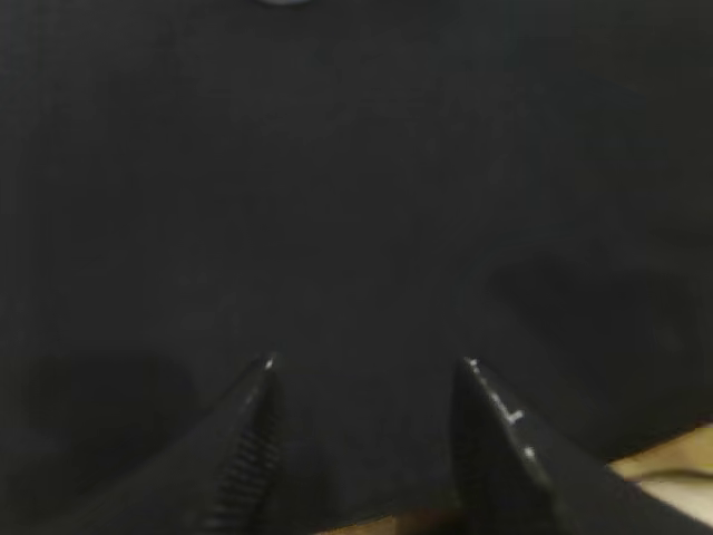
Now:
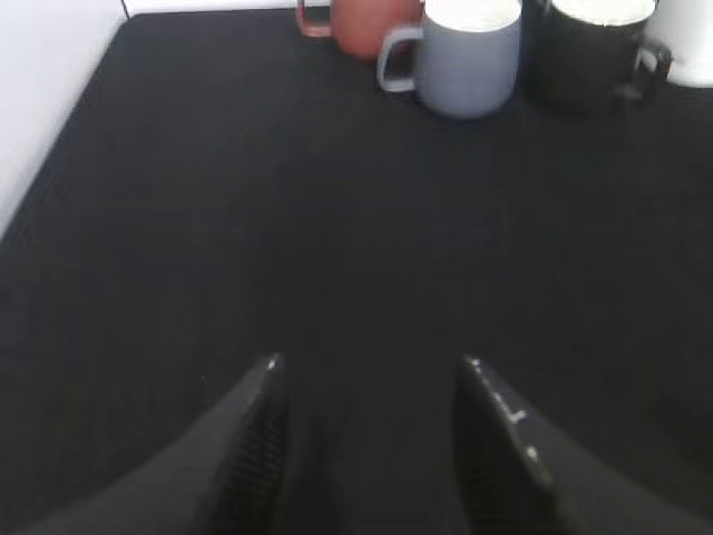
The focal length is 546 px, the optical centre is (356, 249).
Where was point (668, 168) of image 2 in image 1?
[501, 39]
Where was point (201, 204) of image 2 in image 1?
[8, 150]
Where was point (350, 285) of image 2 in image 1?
[203, 217]
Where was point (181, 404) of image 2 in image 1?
[40, 382]
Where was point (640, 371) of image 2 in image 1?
[488, 250]
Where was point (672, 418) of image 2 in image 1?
[518, 287]
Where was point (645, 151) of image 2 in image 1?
[479, 22]
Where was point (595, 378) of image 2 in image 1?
[451, 264]
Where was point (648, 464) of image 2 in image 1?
[501, 333]
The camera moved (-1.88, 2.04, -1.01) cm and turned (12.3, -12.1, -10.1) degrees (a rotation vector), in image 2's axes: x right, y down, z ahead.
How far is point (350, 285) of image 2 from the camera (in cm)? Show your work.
Same point in image 1: (203, 217)
Lens distortion: small
With the camera's turn undone = (203, 217) rotated by (-12.3, 12.1, 10.1) degrees = (319, 318)
Disparity in y = 318 - 285 = 33 px
Pixels from centre = 318 - 249 = 69 px
Depth = (focal length * move down - pixels from centre * move ahead) / disparity = (546 * 2.04 - 69 * (-1.01)) / 33 = (1113.84 - (-69.69)) / 33 = 1183.53 / 33 = 35.9 cm
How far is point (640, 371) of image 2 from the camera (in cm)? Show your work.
Same point in image 1: (488, 250)
Lens distortion: small
With the camera's turn undone = (488, 250) rotated by (-12.3, 12.1, 10.1) degrees = (611, 411)
Disparity in y = 411 - 371 = 40 px
Pixels from centre = 411 - 249 = 162 px
Depth = (focal length * move down - pixels from centre * move ahead) / disparity = (546 * 2.04 - 162 * (-1.01)) / 40 = (1113.84 - (-163.62)) / 40 = 1277.46 / 40 = 31.9 cm
